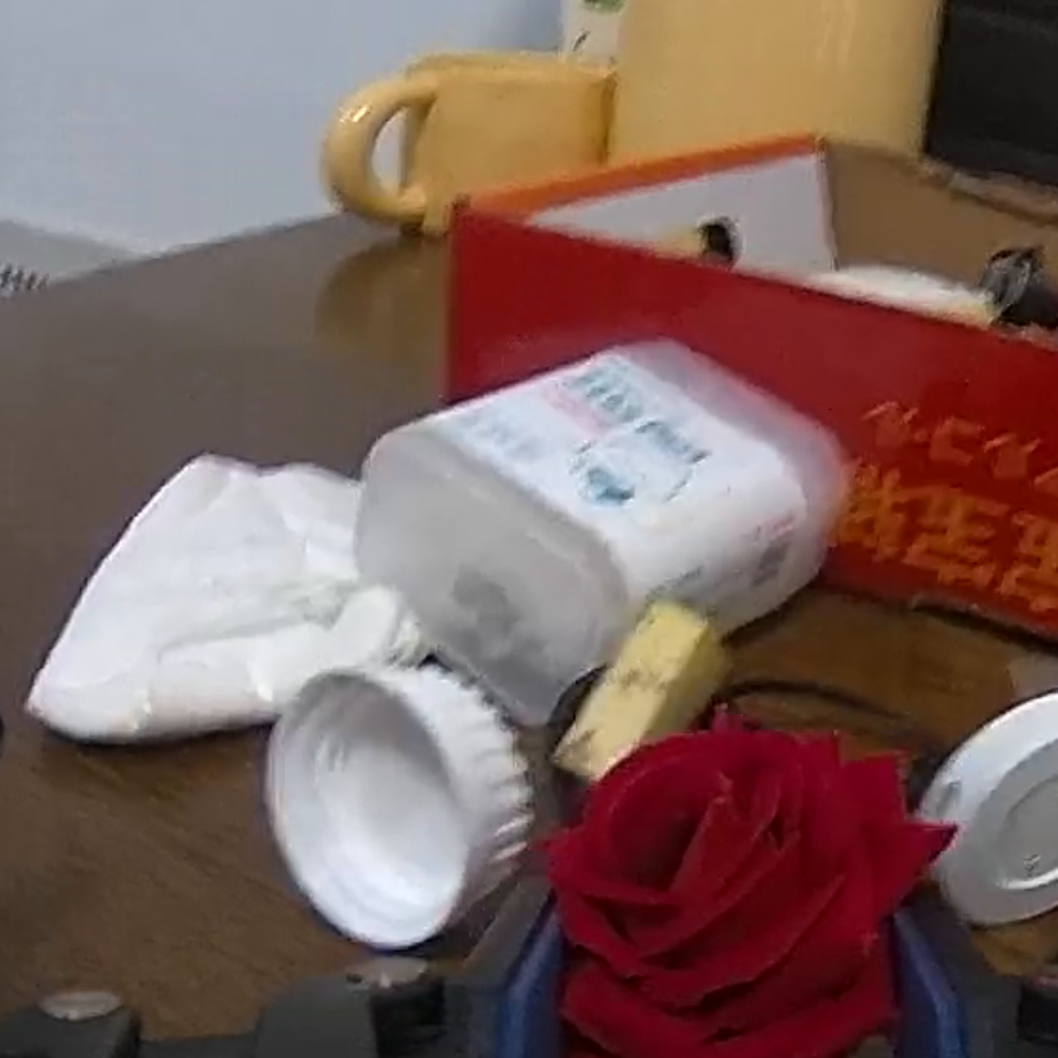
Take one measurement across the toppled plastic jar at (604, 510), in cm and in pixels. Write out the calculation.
Real size ≈ 9.2 cm
Edges: (405, 605), (802, 417)
Size in the image = √((802 - 405)² + (605 - 417)²) = 439 px
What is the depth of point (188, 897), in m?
0.205
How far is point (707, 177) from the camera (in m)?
0.447
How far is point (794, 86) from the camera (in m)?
0.552
